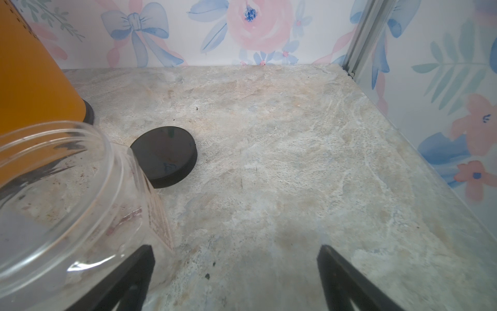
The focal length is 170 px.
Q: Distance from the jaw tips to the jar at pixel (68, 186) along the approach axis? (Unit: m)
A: approx. 0.112 m
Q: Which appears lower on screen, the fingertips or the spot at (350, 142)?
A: the fingertips
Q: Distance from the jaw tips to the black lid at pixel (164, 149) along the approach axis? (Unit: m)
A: approx. 0.146 m
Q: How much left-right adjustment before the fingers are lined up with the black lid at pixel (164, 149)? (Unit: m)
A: left by 0.098 m
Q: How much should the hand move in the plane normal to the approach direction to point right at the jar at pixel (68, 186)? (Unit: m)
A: left by 0.210 m, down by 0.039 m
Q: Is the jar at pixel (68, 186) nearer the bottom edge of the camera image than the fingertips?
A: no
